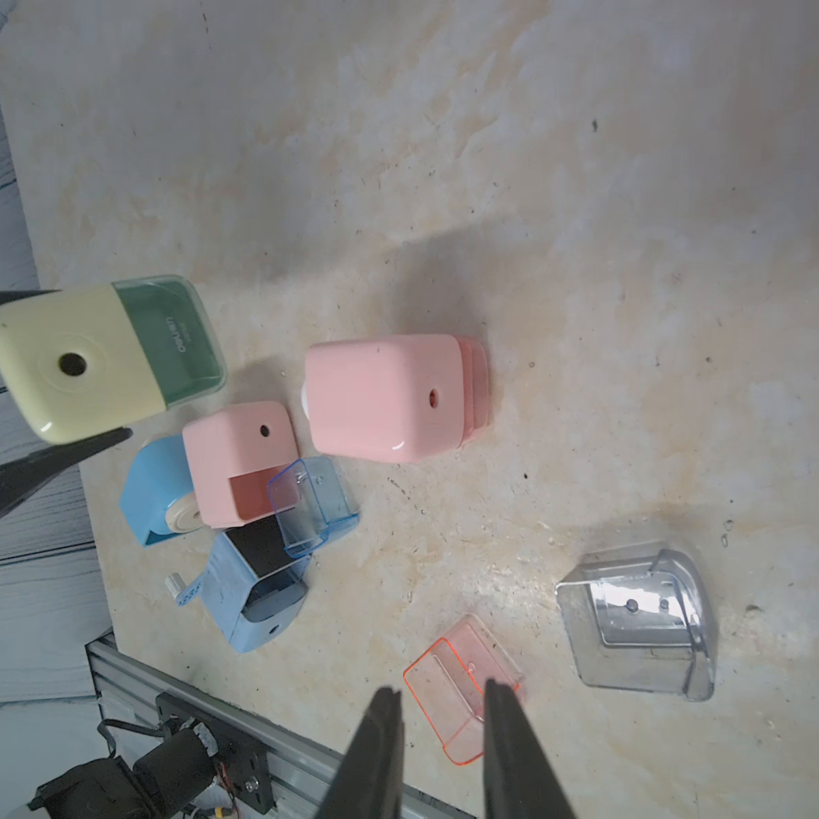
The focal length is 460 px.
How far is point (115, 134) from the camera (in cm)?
42.7
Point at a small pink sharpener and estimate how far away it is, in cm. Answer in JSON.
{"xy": [398, 396], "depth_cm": 19.7}
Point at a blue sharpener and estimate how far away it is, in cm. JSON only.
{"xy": [252, 587], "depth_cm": 35.6}
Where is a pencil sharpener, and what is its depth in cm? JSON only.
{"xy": [107, 353], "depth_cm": 18.5}
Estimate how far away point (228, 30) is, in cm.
32.5
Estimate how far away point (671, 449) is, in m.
0.212
